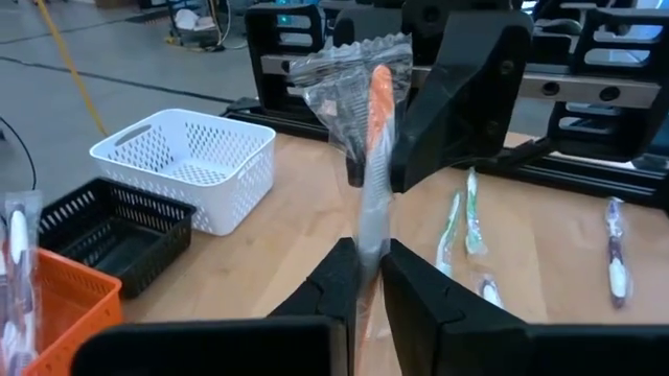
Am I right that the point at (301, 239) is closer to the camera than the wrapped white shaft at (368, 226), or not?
Nope.
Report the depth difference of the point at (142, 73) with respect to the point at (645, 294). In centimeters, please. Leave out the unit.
295.5
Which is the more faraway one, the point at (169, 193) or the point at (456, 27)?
point at (169, 193)
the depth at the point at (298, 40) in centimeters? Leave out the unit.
17.7
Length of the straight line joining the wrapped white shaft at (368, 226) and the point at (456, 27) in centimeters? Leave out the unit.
8.5
